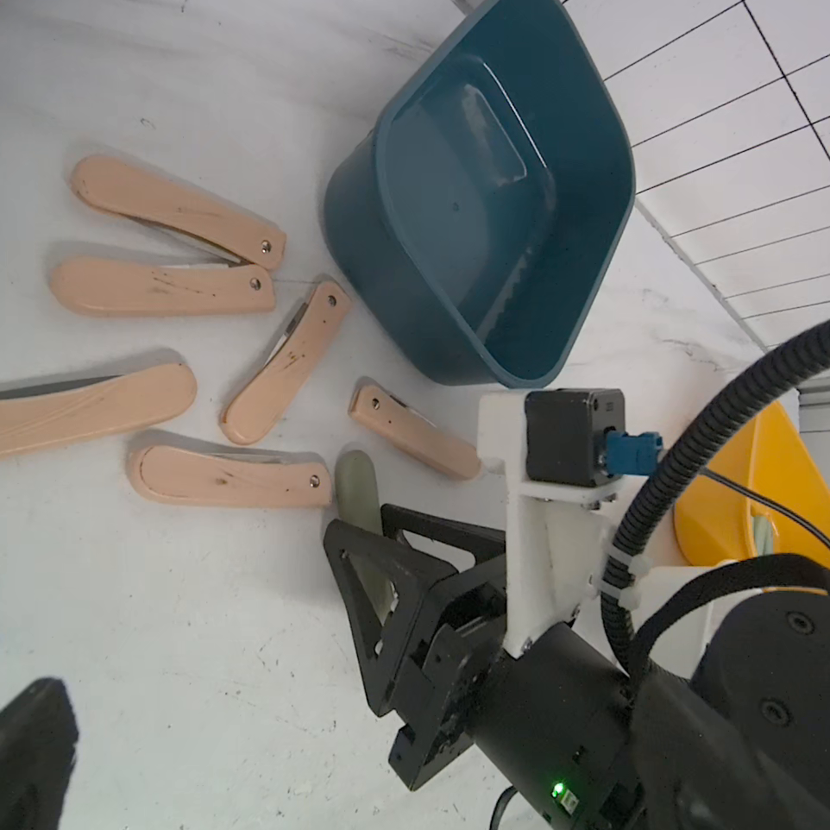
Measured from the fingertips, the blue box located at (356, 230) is 22.4 centimeters away.
